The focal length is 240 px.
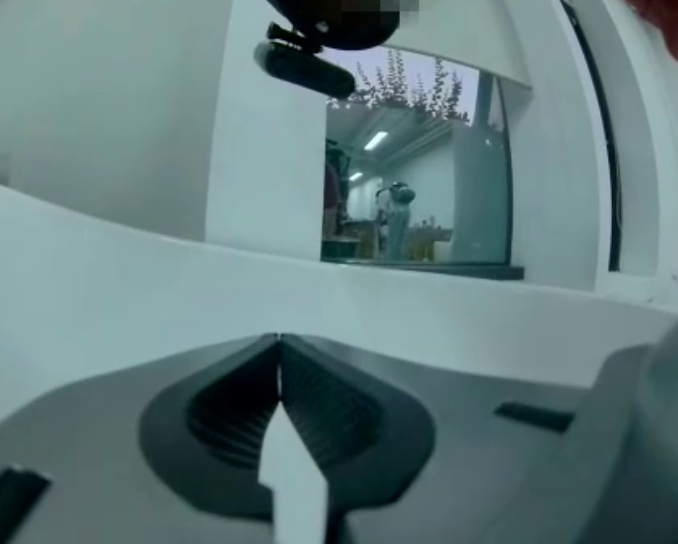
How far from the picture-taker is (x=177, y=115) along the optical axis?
1.381 ft

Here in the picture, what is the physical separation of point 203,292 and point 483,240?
3.427 ft

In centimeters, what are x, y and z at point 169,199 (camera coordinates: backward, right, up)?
(-45.8, -38.9, 15.5)

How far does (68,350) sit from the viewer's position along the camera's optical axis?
0.27 metres

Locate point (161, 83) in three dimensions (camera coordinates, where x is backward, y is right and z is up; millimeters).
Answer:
(-391, -438, 469)

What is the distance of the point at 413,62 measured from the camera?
0.66 m

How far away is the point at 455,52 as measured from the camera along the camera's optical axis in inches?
22.55

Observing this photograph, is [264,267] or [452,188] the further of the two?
[452,188]

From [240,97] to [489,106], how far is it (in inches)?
43.18

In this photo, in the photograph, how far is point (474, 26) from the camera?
0.58 metres

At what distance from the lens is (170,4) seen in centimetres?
33.3

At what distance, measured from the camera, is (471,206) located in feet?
3.13

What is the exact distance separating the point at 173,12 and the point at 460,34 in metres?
0.93

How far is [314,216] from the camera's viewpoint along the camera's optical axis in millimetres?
412

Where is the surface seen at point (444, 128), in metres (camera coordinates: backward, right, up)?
(-0.861, 0.444, 0.540)

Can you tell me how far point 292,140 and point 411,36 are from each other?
585mm

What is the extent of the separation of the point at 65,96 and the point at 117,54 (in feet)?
0.72

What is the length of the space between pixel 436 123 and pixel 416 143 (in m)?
0.13

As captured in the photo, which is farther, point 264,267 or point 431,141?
point 431,141

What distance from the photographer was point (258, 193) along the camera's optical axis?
1.253ft

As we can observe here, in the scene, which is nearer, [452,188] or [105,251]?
[105,251]
